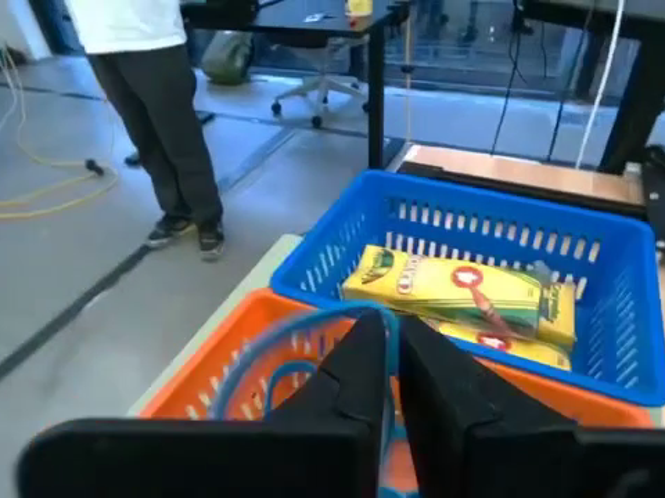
What is the depth value of the point at (453, 465)?
(1) 63 mm (2) 106 mm
(1)
does the camera sit more than 100 mm from the point at (319, 382)
(1) Yes (2) No
(2)
What depth would a depth sensor at the camera report for the point at (222, 60)?
(1) 1402 mm (2) 2910 mm
(2)
